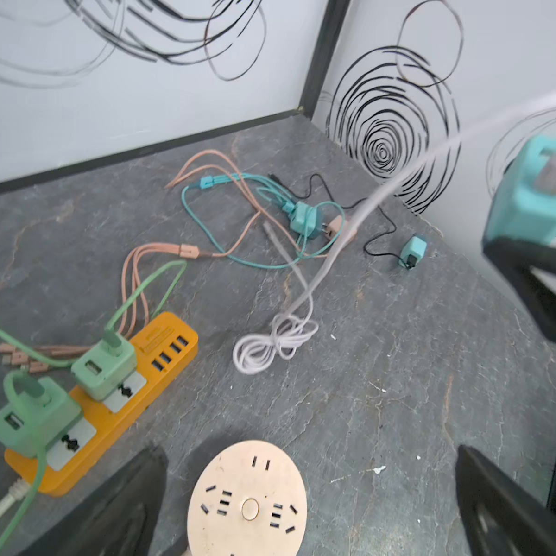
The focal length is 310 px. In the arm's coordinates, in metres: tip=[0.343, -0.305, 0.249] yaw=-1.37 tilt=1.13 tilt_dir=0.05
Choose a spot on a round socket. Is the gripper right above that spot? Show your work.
Round socket: pixel (247, 501)
Where the gripper would land: (226, 507)
Gap right in the picture ≈ 0.017 m
Gap up in the picture ≈ 0.004 m
Picture right, in the arm's axes = (cos(yaw), sin(yaw)) = (cos(-1.37), sin(-1.37)) = (0.199, -0.980)
Picture up, in the arm's axes = (-sin(yaw), cos(yaw)) = (0.980, 0.199)
Move = gap right × picture right + gap up × picture up = 0.017 × (0.199, -0.980) + 0.004 × (0.980, 0.199) = (0.007, -0.016) m
Target = tip + move = (0.343, -0.305) + (0.007, -0.016) = (0.350, -0.321) m
Distance to move = √(0.007² + (-0.016)²) = 0.017 m
Lined up (within 0.02 m)? 0.017 < 0.02, so yes
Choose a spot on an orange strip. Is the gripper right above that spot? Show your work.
Orange strip: pixel (161, 346)
Where the gripper would land: (226, 507)
Gap right in the picture ≈ -0.081 m
Gap up in the picture ≈ 0.123 m
Picture right, in the arm's axes = (cos(yaw), sin(yaw)) = (cos(-1.37), sin(-1.37)) = (0.199, -0.980)
Picture up, in the arm's axes = (-sin(yaw), cos(yaw)) = (0.980, 0.199)
Move = gap right × picture right + gap up × picture up = -0.081 × (0.199, -0.980) + 0.123 × (0.980, 0.199) = (0.104, 0.104) m
Target = tip + move = (0.343, -0.305) + (0.104, 0.104) = (0.447, -0.201) m
Distance to move = √(0.104² + 0.104²) = 0.147 m
Lined up (within 0.02 m)? 0.147 ≥ 0.02, so no
